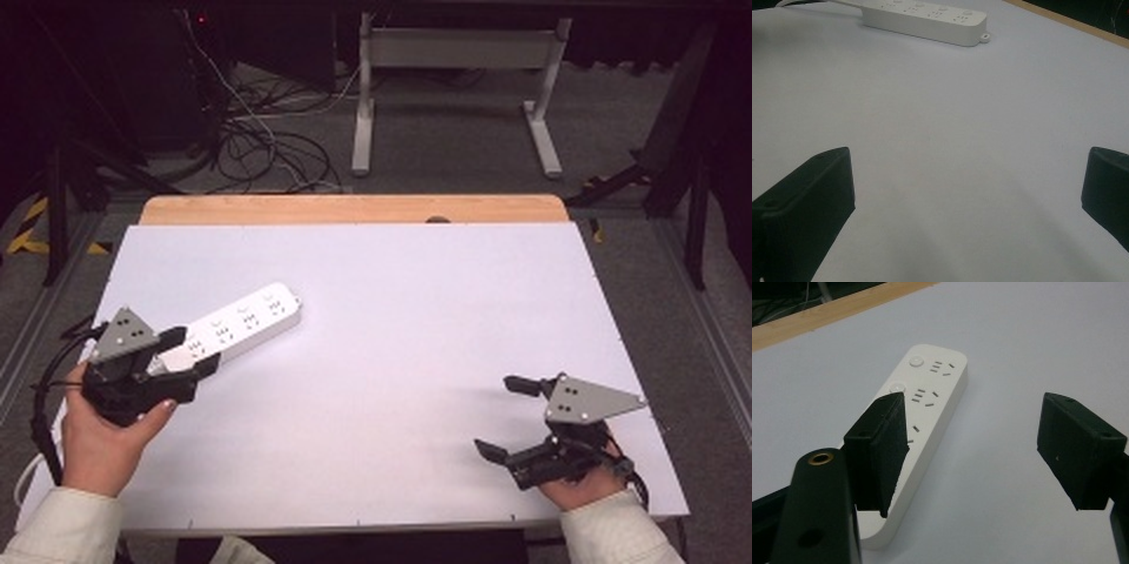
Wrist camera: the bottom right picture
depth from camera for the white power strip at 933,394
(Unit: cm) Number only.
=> 24.6
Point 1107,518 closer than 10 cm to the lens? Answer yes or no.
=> no
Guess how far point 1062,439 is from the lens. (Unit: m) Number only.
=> 0.091
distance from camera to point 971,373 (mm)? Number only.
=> 303
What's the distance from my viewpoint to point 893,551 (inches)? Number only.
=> 7.6
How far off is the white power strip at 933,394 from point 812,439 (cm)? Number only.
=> 12.9
